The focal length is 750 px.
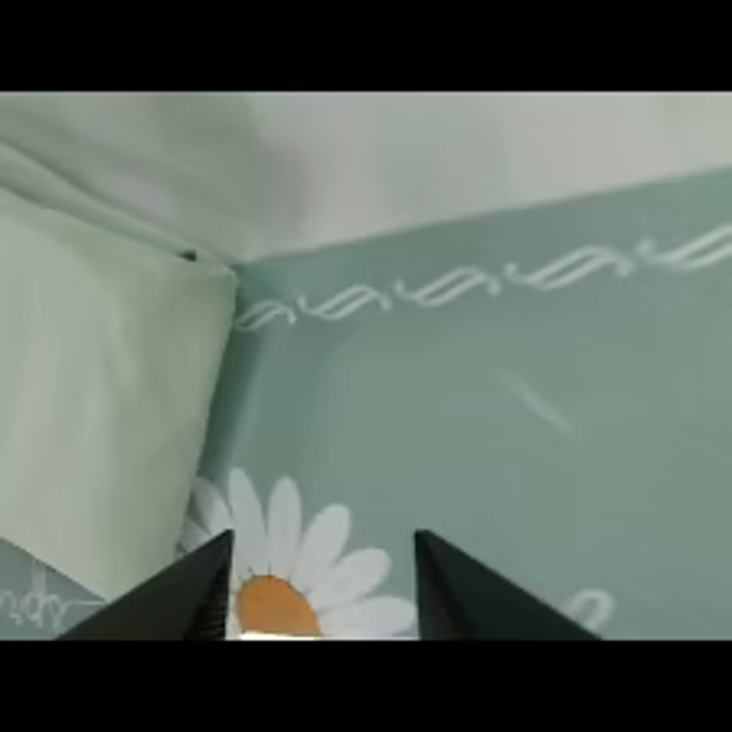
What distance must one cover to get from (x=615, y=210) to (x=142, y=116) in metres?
0.164

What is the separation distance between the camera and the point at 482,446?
23.2 cm

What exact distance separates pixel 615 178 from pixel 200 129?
0.444 ft

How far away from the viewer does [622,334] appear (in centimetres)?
20.3

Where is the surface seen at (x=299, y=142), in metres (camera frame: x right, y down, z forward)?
(-0.006, -0.085, 0.239)

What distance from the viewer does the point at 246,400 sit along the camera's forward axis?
0.903 feet

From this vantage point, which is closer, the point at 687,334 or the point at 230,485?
the point at 687,334

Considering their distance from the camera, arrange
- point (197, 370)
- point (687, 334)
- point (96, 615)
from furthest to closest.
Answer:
point (197, 370) → point (687, 334) → point (96, 615)

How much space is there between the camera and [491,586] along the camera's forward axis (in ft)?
0.514

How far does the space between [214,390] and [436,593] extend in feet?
0.445

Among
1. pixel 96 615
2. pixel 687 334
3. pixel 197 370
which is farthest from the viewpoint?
pixel 197 370

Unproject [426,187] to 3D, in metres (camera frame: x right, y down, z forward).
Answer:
(0.032, -0.065, 0.222)

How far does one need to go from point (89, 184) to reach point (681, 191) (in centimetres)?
20.5

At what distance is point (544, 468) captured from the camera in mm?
222

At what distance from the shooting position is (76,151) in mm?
284

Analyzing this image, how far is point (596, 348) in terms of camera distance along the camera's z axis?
0.207 meters

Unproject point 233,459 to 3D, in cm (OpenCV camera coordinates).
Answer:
(-3.2, 2.0, 28.6)

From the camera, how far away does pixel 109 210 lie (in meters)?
0.284

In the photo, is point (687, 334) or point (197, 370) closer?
point (687, 334)

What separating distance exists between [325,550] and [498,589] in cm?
12.3

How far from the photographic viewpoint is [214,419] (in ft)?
0.941

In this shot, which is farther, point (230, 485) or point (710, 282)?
point (230, 485)
